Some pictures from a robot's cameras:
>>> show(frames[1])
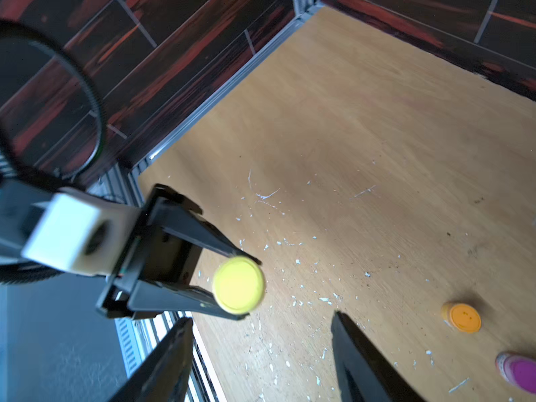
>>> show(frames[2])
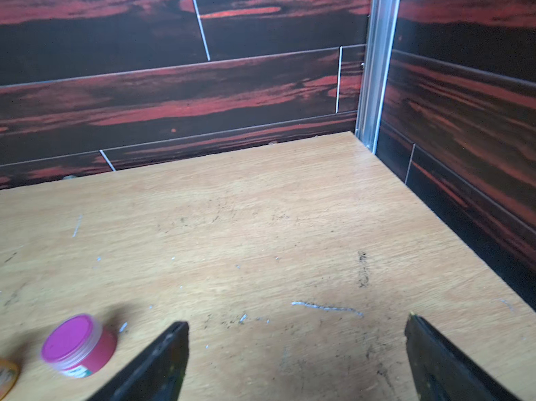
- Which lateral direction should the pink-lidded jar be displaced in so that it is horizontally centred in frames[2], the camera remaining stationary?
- Right
